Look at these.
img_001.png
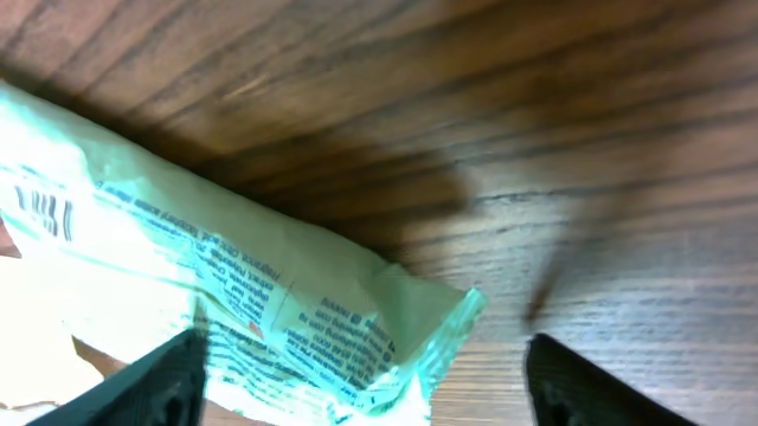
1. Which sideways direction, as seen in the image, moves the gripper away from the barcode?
Right.
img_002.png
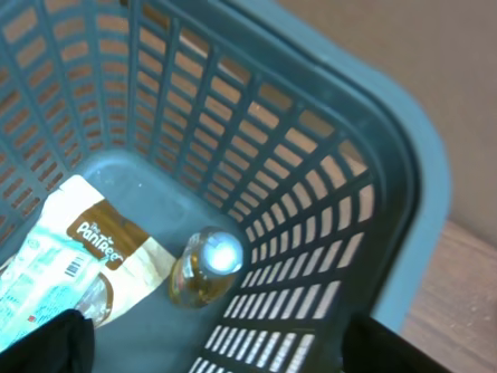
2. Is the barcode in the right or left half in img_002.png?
Left.
